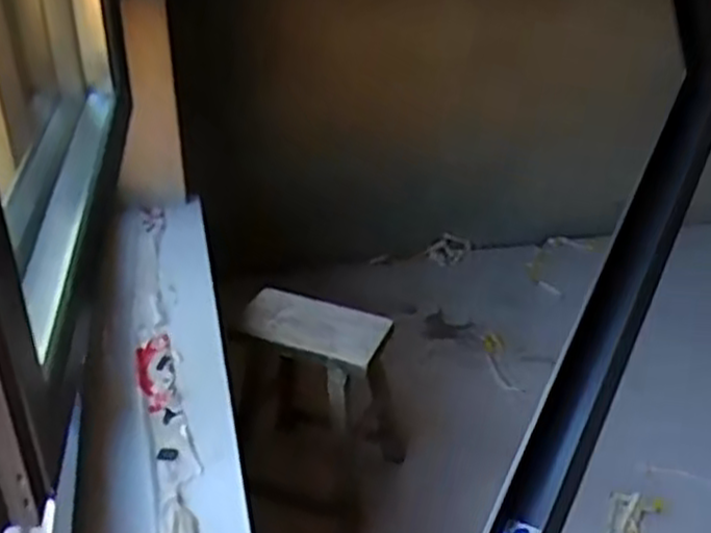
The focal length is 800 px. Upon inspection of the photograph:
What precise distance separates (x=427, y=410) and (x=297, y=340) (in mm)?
553

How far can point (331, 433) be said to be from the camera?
1.764 metres

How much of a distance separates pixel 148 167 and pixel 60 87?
0.881 metres

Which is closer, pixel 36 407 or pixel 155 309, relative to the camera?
pixel 36 407

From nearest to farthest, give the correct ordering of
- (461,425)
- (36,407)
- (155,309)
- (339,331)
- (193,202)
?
1. (36,407)
2. (155,309)
3. (339,331)
4. (193,202)
5. (461,425)

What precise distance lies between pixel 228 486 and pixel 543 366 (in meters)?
1.217

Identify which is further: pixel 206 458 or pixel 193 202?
pixel 193 202

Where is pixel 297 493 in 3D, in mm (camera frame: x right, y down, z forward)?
(-120, 471, 1655)

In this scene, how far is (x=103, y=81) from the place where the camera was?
84.1cm

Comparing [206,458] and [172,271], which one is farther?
[172,271]

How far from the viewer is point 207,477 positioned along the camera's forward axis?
1.149m

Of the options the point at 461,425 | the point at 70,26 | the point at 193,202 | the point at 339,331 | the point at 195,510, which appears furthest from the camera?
the point at 461,425

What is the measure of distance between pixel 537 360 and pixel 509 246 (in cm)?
78.9

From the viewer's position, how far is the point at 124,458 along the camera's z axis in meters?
1.159

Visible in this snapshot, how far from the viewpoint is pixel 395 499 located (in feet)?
5.878

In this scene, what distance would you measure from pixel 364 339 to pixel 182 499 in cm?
57.1

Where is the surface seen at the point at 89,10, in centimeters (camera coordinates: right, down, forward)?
(-26.3, -25.2, 79.8)

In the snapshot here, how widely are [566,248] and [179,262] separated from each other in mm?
1638

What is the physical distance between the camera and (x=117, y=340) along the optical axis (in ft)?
4.274

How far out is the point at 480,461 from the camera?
1.912m

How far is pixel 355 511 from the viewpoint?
1714 millimetres

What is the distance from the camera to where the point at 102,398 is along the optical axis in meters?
1.213

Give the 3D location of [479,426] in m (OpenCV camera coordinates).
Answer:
(0.308, 0.398, 1.971)
